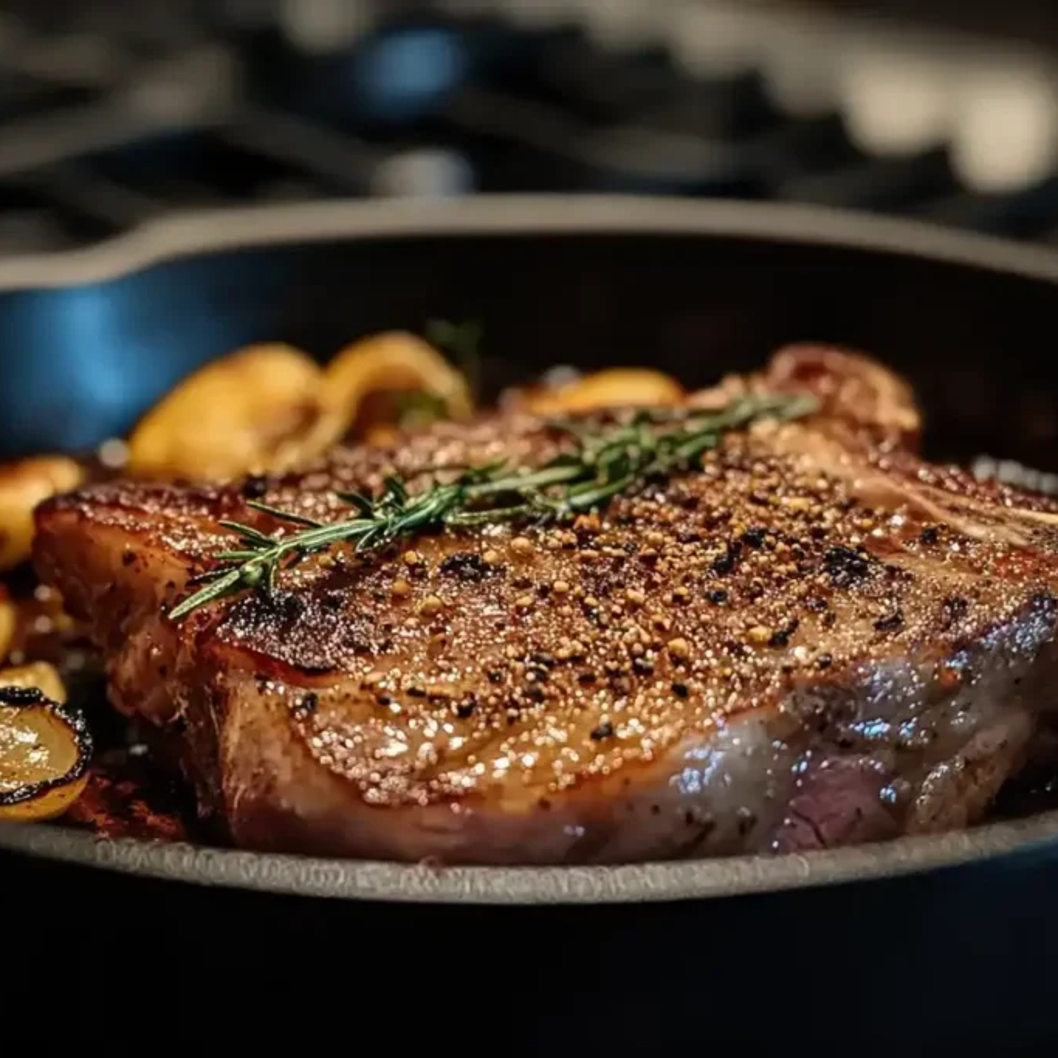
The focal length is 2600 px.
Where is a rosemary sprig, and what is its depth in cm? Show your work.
Pixel: (493, 493)
Endpoints: (171, 612), (812, 403)
Span in pixels = sqrt((812 - 171)^2 + (612 - 403)^2) = 674 px
True span ≈ 11.2 cm
Depth = focal length * true span / span in pixels = 2600 * 11.2 / 674 = 43.2 cm
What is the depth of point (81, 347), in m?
0.530
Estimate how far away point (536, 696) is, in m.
0.384
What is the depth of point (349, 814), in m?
0.371
